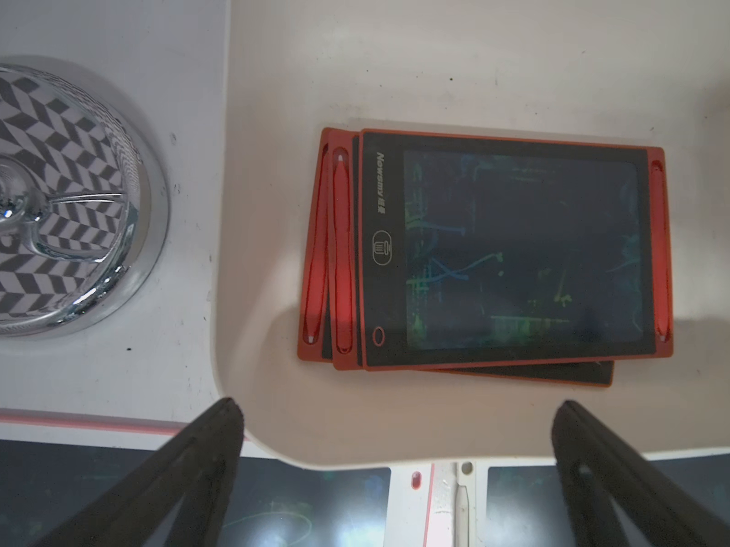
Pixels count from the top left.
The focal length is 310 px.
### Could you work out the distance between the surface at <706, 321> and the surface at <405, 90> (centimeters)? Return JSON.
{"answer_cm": 28.0}

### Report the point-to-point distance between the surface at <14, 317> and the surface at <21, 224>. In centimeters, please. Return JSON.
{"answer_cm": 5.2}

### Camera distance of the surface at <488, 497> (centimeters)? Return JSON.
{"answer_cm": 20.2}

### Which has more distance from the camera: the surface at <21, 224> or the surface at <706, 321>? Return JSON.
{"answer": "surface at <706, 321>"}

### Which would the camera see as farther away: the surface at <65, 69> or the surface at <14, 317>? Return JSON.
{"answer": "surface at <65, 69>"}

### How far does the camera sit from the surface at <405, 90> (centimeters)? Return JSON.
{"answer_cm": 21.5}

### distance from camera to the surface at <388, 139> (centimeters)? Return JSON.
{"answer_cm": 19.1}

